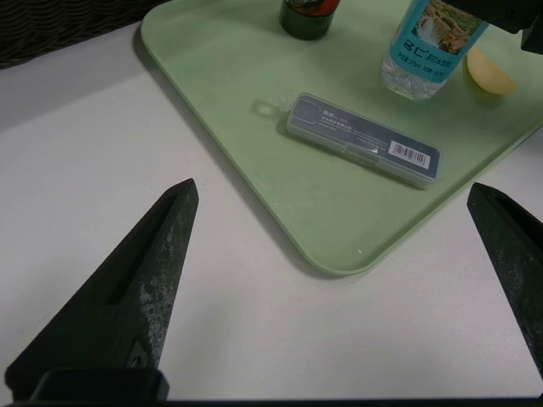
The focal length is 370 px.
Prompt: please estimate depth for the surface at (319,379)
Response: Around 8.8in.

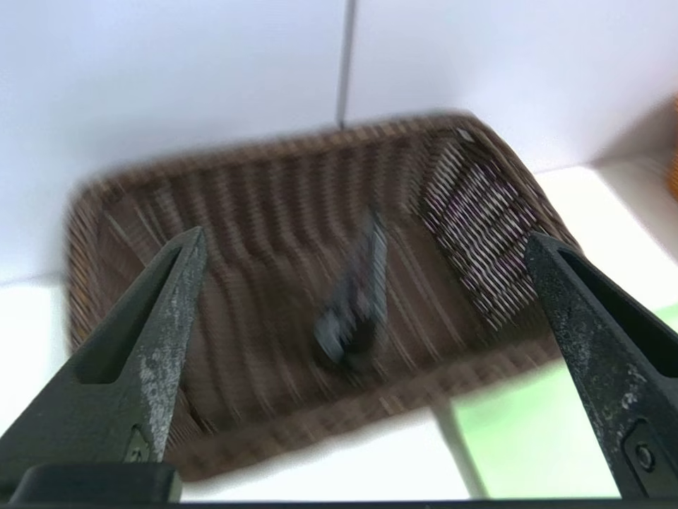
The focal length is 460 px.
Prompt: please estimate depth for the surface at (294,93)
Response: Around 11.7in.

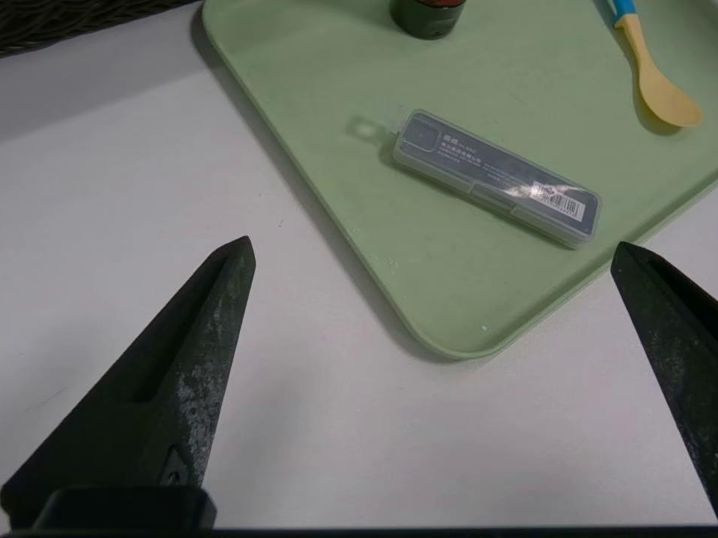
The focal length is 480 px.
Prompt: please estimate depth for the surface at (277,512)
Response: Around 8.2in.

